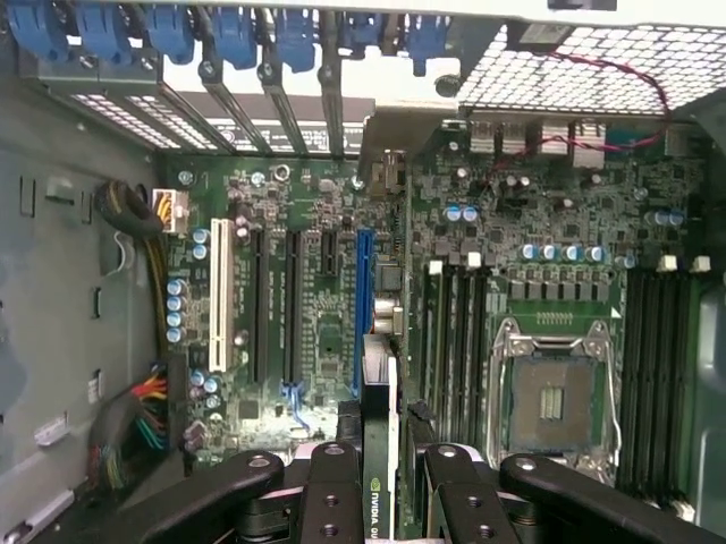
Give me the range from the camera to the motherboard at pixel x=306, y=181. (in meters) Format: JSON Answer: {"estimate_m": 0.262}
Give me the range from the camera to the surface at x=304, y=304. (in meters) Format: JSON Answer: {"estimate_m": 0.264}
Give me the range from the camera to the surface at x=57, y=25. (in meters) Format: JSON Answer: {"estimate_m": 0.139}
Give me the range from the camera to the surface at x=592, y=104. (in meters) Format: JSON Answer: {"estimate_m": 0.215}
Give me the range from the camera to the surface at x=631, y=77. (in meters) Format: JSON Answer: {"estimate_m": 0.180}
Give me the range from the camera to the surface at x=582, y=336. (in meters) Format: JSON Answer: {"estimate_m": 0.267}
